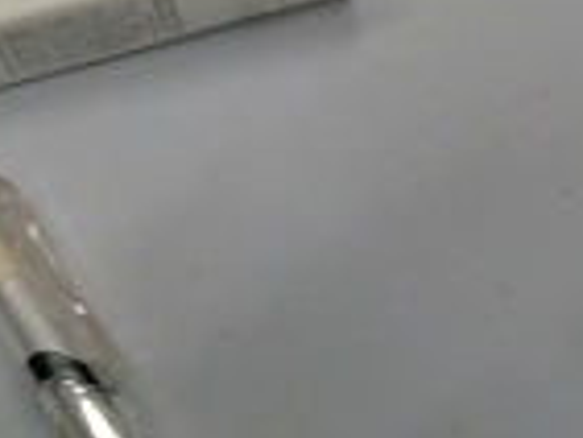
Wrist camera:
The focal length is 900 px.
- what's the real distance the spot at pixel (258, 394) to the spot at pixel (477, 427)
Report lengths in meters. No need to be exact.
- Approx. 0.04 m.
- Does the spot at pixel (448, 2) sit beyond the 0.083 m mark from the camera?
- Yes.
- Could you estimate how far the spot at pixel (580, 204) is from the camera in meters? No need to be exact.
- Approx. 0.16 m.
- Measure how far the spot at pixel (448, 2) and the spot at pixel (580, 196) are from each other. Report lengths in meters. No need to be exact.
- Approx. 0.05 m.
